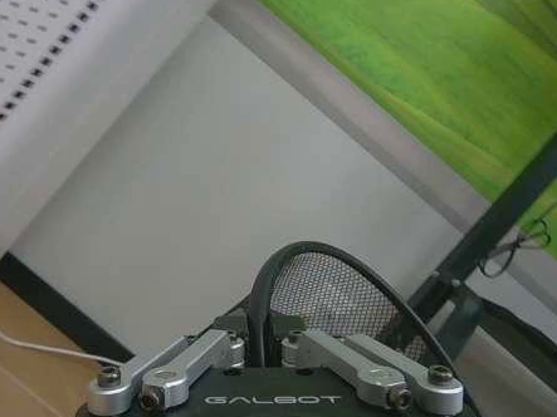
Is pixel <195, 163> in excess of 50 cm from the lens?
yes
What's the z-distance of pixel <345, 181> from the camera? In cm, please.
about 101.9 cm
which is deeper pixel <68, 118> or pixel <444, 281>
pixel <444, 281>
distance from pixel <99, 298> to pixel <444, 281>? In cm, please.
about 66.1 cm
